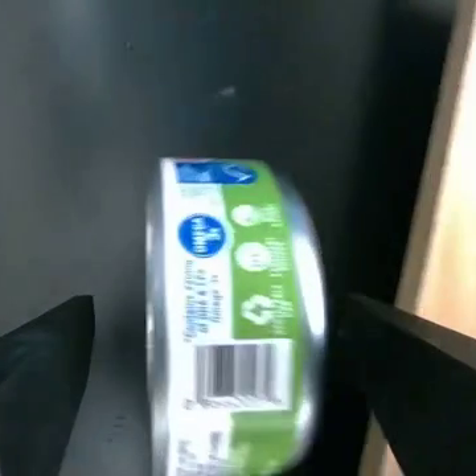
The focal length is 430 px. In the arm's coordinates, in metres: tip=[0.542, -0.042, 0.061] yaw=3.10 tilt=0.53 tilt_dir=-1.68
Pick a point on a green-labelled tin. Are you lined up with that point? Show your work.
Green-labelled tin: at (236, 311)
Going straight down, the gripper lands at: (225, 313)
Offset right in the image ≈ -0.001 m
Offset up in the image ≈ 0.000 m
Image right, in the arm's axes = (cos(yaw), sin(yaw)) = (cos(3.10), sin(3.10)) = (-0.999, 0.042)
Image up, in the arm's axes = (-sin(yaw), cos(yaw)) = (-0.042, -0.999)
Move = offset right · image right + offset up · image up = -0.001 · (-0.999, 0.042) + 0.000 · (-0.042, -0.999) = (0.001, 0.000) m
Goal = tip + move = (0.542, -0.042) + (0.001, 0.000) = (0.543, -0.042) m
Length of the move = √(0.001² + 0.000²) = 0.001 m
Lined up (within 0.02 m)? 0.001 < 0.02, so yes
